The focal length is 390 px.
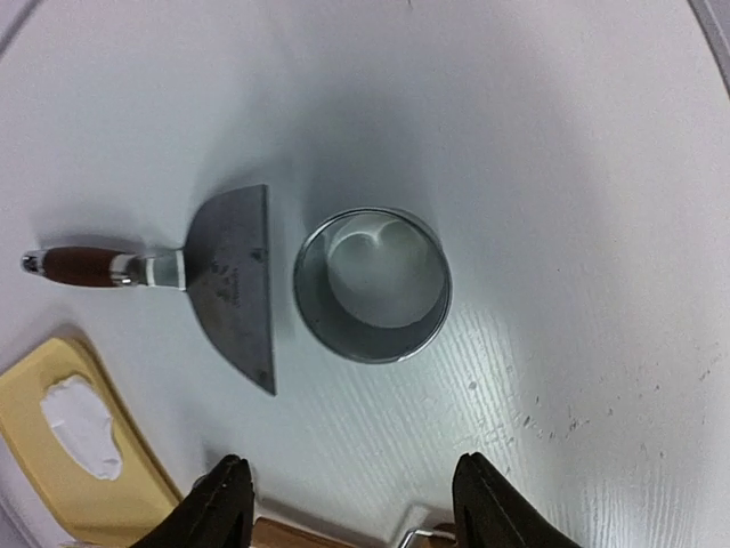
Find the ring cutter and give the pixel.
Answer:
(342, 331)

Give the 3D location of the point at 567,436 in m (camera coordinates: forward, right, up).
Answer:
(0.170, 0.107, -0.082)

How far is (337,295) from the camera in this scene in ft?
0.584

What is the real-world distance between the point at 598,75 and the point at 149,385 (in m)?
0.300

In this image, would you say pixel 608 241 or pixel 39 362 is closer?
pixel 608 241

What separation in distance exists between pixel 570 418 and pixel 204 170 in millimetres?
220

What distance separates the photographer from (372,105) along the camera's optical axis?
157 millimetres

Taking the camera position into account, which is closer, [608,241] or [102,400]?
[608,241]

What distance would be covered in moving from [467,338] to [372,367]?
0.047 meters

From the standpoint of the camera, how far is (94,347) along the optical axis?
0.234 m

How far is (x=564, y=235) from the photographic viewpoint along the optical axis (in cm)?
15.0

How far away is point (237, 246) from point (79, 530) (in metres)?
0.469

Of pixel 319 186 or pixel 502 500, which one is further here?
pixel 319 186

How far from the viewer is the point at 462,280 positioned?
0.165 metres

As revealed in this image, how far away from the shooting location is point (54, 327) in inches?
9.62

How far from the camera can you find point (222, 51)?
16.5 cm

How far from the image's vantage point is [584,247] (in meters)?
0.149

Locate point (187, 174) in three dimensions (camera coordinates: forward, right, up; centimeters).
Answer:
(18.5, -8.7, 5.2)
